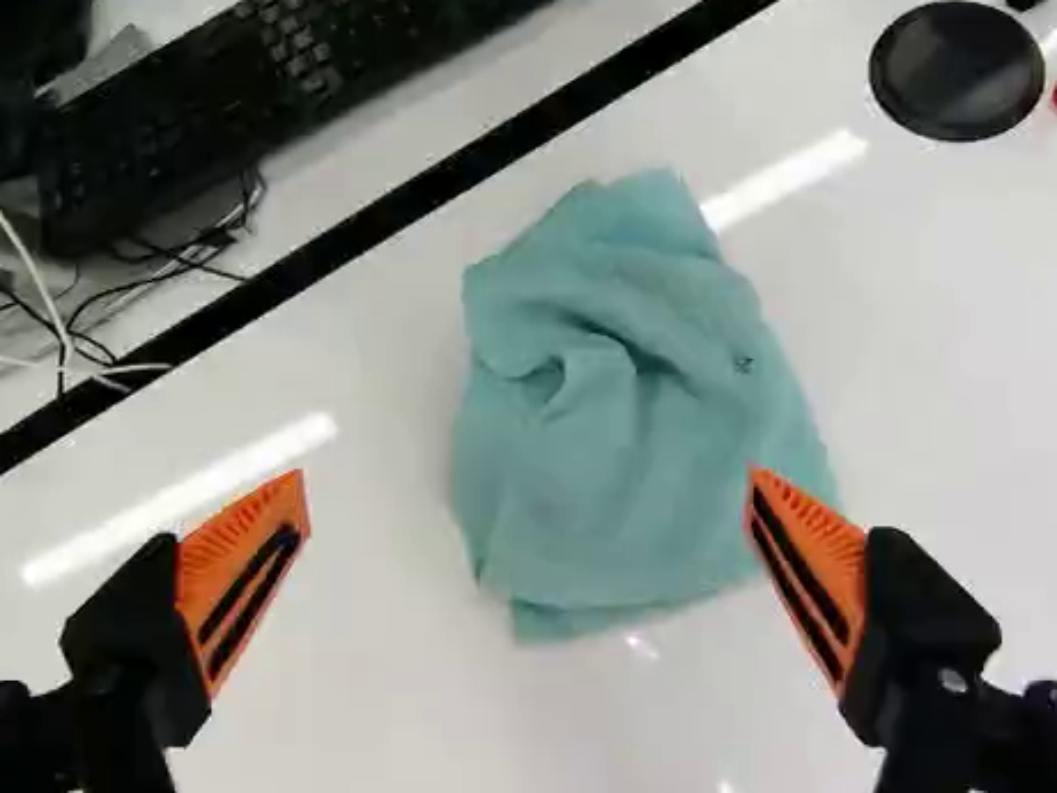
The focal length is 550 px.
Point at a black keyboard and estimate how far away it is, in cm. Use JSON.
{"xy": [336, 42], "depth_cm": 36.2}
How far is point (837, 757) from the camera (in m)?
0.263
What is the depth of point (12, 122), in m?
0.415
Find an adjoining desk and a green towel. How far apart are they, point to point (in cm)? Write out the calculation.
Adjoining desk: pixel (279, 214), depth ≈ 38.2 cm
Green towel: pixel (623, 410), depth ≈ 27.8 cm
Difference in the image plane ≈ 25.3 cm
Depth difference = 38.2 − 27.8 = 10.4 cm
Straight-line distance = √(difference in the image plane² + depth difference²) = √(25.3² + 10.4²) = 27.4 cm
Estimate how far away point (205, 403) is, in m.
0.373
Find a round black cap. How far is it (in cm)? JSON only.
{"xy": [957, 70], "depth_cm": 30.7}
